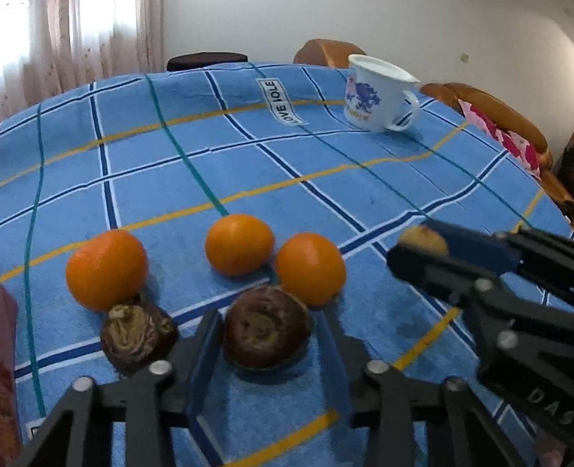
### Does point (172, 84) sit beyond the 0.13 m mark from the camera?
yes

### Give me the depth of point (174, 261).
0.151 m

### In this picture, how far from the camera is point (342, 373)?
0.075 m

### Is point (398, 270) nearer the camera than the blue checked cloth at (233, 144) is?
yes

### Work out how far point (121, 336) is from the blue checked cloth at (233, 144).
0.214 m

### what depth is point (121, 336) at
0.094 m

